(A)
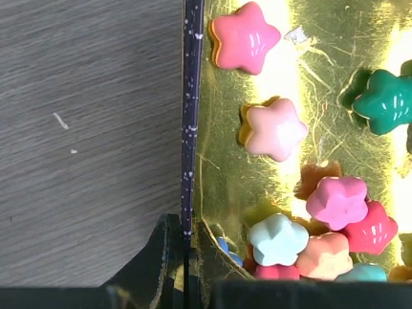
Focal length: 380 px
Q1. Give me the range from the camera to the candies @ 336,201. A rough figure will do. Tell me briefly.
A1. Maybe 6 in.

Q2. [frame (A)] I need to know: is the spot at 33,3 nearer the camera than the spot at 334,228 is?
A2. No.

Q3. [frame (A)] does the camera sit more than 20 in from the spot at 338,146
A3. No.

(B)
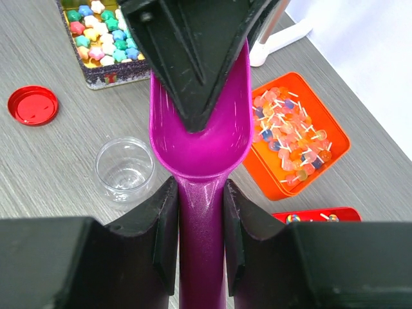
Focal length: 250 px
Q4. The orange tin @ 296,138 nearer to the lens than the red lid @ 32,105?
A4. No.

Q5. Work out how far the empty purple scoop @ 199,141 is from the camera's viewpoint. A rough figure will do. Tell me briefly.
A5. Estimated at 6 in.

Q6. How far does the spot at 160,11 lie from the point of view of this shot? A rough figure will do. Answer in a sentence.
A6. That's 5 in.

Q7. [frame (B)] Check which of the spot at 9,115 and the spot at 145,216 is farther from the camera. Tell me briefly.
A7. The spot at 9,115, by depth.

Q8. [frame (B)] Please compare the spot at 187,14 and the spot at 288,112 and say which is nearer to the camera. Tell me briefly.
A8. The spot at 187,14.

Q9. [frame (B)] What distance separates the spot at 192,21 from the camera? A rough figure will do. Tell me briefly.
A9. Looks like 5 in.

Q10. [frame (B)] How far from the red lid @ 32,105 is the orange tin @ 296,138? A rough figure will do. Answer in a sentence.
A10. My estimate is 18 in.

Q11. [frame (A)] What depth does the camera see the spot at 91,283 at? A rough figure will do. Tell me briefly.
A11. Depth: 8 in.

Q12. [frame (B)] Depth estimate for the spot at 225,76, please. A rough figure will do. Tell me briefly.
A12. Roughly 5 in.

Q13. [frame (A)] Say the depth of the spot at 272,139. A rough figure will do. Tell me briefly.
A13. Roughly 6 in.

